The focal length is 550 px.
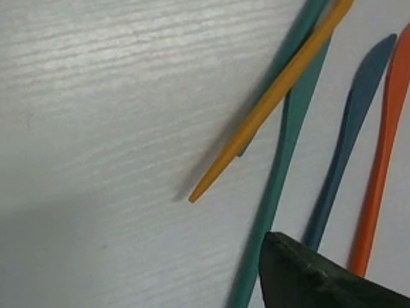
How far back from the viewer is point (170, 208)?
260mm

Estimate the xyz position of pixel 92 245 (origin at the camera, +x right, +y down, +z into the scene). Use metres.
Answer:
(-0.051, 0.041, 0.246)

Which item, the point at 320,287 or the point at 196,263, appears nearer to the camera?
the point at 320,287

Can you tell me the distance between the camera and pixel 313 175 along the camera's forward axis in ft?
0.96

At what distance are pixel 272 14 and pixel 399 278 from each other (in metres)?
0.17

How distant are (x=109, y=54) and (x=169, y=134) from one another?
0.149 feet

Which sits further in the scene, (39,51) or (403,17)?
(403,17)

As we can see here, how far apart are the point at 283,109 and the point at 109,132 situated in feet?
0.29

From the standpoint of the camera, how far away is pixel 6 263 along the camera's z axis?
230mm

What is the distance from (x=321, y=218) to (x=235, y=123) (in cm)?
7.0

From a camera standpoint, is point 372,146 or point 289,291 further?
point 372,146

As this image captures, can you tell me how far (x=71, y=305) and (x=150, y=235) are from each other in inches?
1.93

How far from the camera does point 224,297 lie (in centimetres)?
27.8

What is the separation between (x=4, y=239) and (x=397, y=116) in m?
0.21

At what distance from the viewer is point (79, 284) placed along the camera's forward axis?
0.805ft

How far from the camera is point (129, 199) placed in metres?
0.25

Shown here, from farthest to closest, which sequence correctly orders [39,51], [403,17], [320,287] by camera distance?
[403,17] → [39,51] → [320,287]

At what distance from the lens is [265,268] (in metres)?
0.15

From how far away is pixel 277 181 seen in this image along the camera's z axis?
282mm

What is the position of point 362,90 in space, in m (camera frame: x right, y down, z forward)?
(0.079, -0.031, 0.296)

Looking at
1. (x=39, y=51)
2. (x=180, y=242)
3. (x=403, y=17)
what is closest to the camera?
(x=39, y=51)

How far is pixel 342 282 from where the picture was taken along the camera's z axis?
0.11 metres

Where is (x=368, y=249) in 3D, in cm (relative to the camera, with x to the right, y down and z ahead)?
(8.6, 5.2, 30.9)
